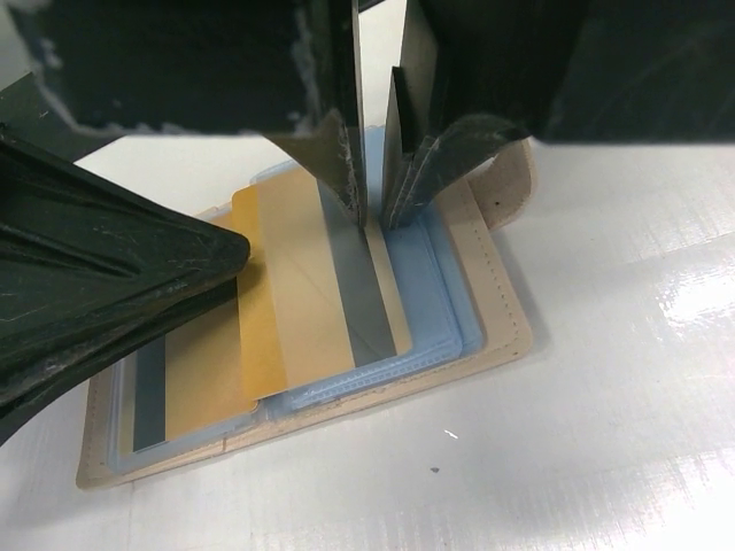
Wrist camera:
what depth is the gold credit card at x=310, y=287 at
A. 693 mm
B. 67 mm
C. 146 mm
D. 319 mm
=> C.
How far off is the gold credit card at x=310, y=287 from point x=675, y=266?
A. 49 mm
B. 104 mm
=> B.
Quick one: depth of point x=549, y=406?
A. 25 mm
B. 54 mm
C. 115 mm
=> C.
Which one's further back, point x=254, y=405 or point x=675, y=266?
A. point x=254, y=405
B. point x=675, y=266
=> A.
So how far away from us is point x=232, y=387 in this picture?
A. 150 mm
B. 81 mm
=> A.
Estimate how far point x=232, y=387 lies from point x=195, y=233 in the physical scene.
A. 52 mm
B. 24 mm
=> A.
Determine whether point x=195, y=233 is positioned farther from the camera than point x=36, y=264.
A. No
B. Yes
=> B.
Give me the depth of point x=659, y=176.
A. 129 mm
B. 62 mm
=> A.
